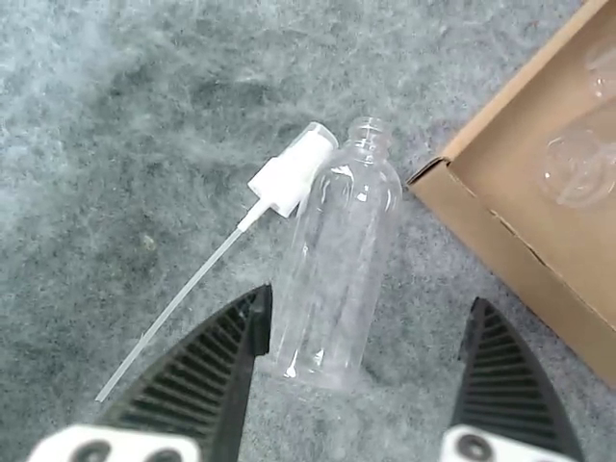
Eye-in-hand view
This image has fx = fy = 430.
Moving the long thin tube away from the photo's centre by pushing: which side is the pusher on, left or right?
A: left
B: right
B
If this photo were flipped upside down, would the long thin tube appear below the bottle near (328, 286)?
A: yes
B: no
B
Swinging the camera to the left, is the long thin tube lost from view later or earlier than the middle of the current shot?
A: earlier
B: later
B
